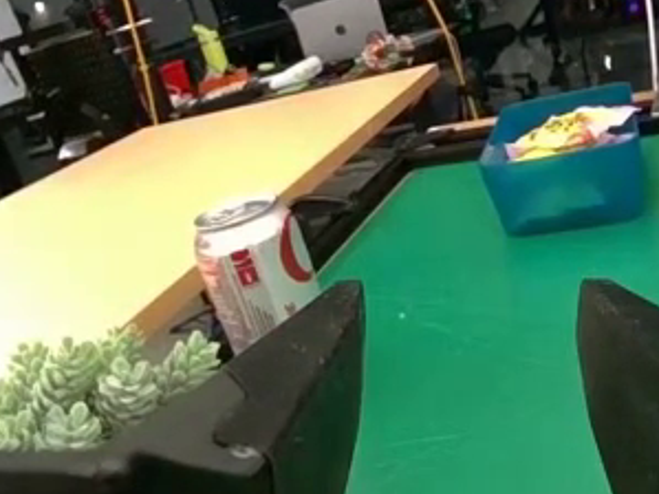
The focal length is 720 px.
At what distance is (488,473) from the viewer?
0.348m

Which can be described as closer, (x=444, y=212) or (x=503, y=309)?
(x=503, y=309)

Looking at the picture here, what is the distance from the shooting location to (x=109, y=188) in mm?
1116

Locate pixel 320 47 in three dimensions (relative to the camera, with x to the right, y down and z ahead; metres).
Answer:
(-0.026, -0.668, 2.357)

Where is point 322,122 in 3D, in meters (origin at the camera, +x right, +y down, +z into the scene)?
(-0.008, -0.193, 1.094)

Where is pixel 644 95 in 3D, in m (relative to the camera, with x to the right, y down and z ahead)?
(0.350, -0.167, 0.754)

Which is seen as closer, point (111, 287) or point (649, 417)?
point (649, 417)

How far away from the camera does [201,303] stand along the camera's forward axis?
2.200 ft

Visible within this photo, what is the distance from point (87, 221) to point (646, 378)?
3.122 ft

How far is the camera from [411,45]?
2.108 m

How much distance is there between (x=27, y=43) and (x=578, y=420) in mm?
2307

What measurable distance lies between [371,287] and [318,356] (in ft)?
1.624

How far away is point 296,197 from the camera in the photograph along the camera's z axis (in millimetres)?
789

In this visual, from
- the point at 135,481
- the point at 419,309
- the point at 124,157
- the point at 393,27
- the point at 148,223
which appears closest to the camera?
the point at 135,481

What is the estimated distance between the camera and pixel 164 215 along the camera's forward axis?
867 millimetres

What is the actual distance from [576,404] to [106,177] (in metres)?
0.983

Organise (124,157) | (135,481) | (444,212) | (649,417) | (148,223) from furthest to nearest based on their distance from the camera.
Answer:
(124,157) > (148,223) > (444,212) > (649,417) > (135,481)

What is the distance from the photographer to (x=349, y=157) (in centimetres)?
93.9

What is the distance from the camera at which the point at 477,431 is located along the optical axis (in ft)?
1.243

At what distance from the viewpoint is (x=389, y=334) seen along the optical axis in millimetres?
500

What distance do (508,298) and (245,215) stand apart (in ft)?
0.625

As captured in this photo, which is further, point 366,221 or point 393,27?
point 393,27

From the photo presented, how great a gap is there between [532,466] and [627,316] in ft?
0.915
